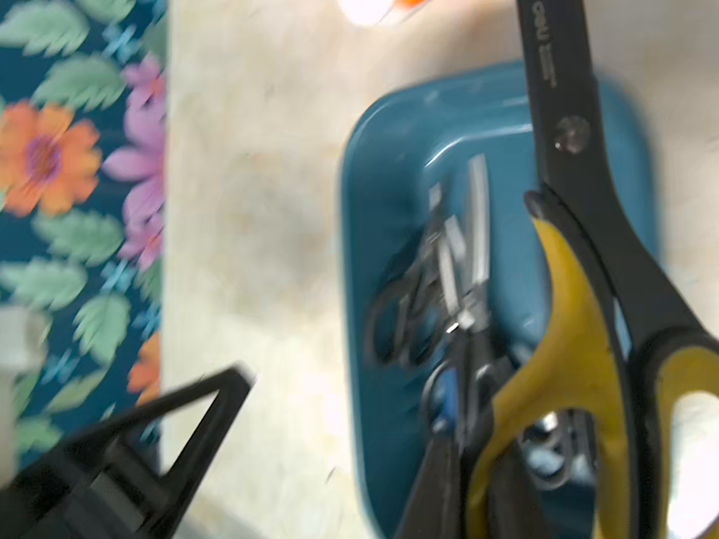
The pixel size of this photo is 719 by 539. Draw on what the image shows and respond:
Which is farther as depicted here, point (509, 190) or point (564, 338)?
point (509, 190)

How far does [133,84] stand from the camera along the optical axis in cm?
54.4

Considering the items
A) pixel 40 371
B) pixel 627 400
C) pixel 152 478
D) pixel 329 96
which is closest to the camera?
pixel 627 400

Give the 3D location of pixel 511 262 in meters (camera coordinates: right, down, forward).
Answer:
(0.090, -0.003, 0.236)

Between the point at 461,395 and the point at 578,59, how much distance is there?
0.200 m

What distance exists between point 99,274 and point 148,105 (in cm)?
19.4

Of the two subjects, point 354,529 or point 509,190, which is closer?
point 509,190

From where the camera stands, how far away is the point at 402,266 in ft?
0.867

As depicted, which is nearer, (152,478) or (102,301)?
(152,478)

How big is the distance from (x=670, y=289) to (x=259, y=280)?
36.4 centimetres

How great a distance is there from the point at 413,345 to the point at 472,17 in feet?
0.620

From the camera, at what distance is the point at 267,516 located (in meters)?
0.442

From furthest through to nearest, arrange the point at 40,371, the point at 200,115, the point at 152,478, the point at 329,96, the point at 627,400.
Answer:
the point at 40,371
the point at 200,115
the point at 329,96
the point at 152,478
the point at 627,400

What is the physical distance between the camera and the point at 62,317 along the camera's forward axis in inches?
22.36

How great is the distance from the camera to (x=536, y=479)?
0.232m

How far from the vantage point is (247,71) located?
15.04 inches

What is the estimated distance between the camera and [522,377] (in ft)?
0.276

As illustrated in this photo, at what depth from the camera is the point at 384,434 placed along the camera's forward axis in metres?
0.258

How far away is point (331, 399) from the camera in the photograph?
363 mm

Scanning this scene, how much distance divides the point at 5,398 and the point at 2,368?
13 mm

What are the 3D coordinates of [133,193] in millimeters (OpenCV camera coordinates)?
(-259, -89, 574)

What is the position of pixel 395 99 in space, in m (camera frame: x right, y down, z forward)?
(0.018, -0.077, 0.199)

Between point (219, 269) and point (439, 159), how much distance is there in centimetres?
26.9
